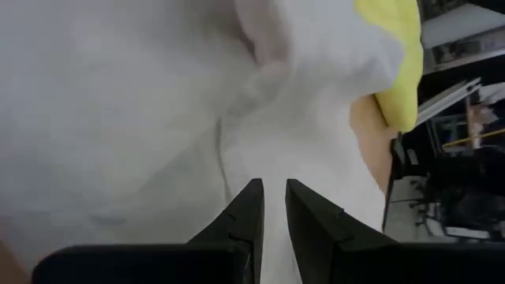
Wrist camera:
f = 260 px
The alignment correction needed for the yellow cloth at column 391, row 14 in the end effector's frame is 5.9 inches right and 3.8 inches up.
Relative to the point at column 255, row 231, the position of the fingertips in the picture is higher.
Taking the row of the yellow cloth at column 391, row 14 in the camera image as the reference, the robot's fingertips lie below it.
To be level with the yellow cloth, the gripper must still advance 9.3 inches.
